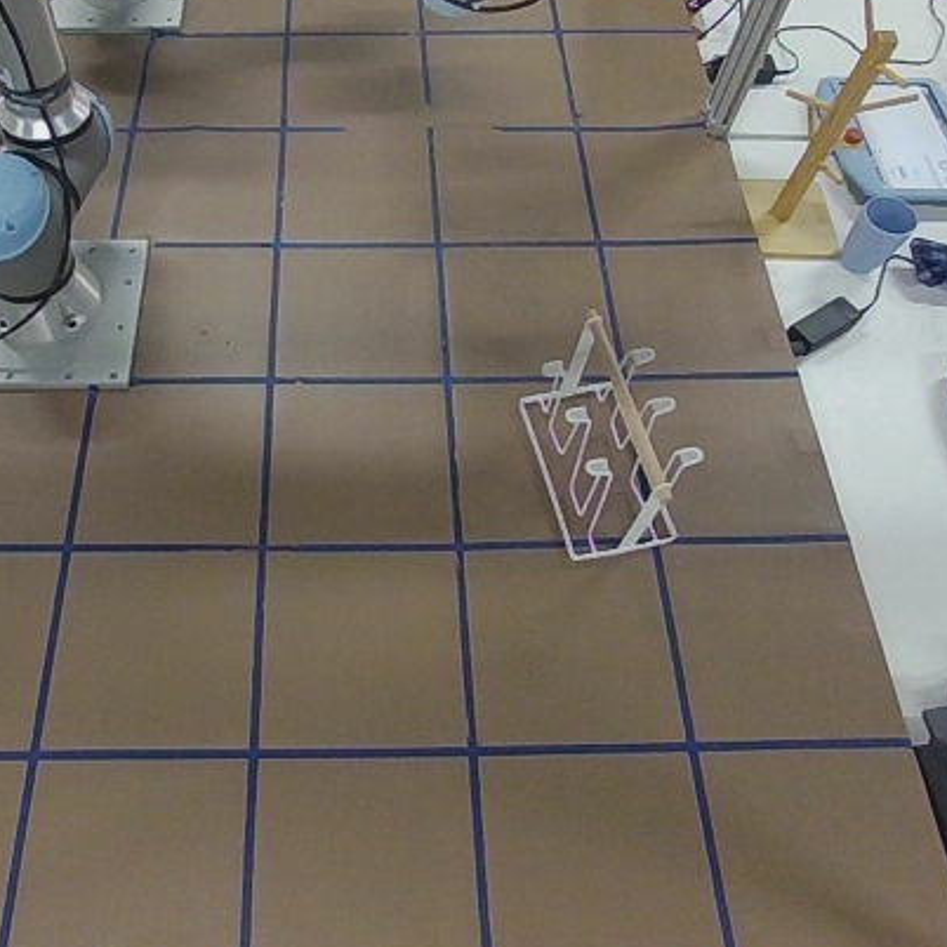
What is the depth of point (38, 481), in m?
1.113
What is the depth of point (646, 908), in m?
0.870
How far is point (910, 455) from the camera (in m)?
1.205
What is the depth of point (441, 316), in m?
1.232
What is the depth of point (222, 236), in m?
1.308
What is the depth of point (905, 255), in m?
1.345
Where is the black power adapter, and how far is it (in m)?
(804, 333), 1.277 m
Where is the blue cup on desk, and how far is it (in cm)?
(877, 232), 129.0 cm
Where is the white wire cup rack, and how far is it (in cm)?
(592, 432), 114.0 cm
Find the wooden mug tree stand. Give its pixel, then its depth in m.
(792, 213), 1.391 m
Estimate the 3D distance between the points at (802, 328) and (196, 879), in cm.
109.4
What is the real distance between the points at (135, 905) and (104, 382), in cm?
62.9
